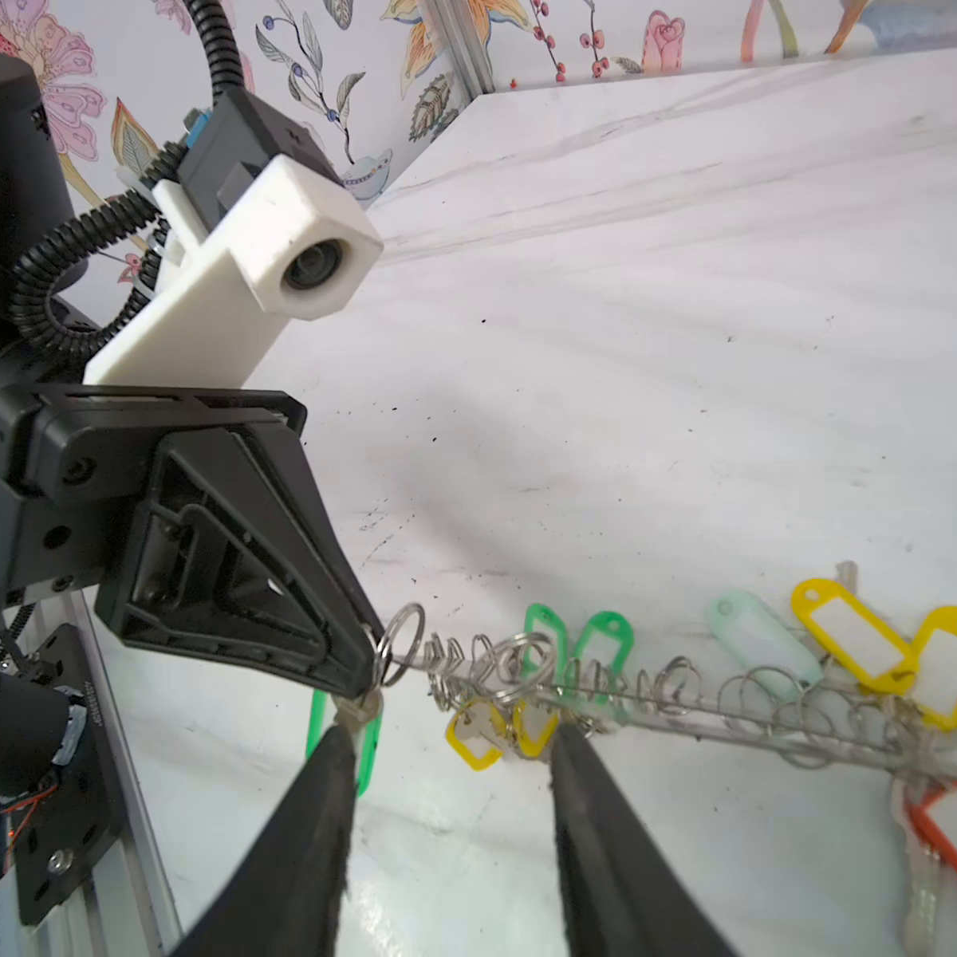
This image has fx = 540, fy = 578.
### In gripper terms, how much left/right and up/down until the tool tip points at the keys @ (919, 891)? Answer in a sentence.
Jog 15.3 cm right and 10.8 cm down.

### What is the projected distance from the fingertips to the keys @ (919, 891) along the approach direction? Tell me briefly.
3.1 cm forward.

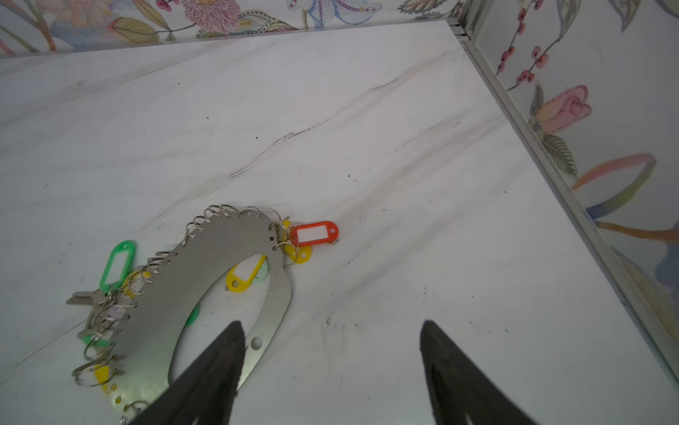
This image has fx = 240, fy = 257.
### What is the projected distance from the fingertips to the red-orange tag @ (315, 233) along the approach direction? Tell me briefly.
14.2 cm forward.

